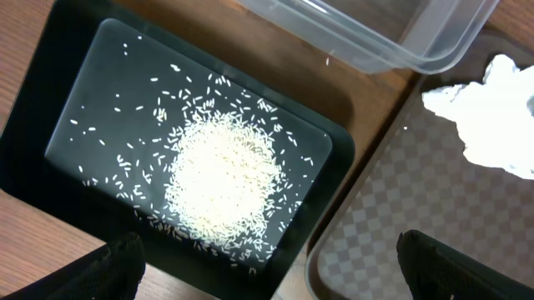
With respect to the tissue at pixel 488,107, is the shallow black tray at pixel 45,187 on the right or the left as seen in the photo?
left
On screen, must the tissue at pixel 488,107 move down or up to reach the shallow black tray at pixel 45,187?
down
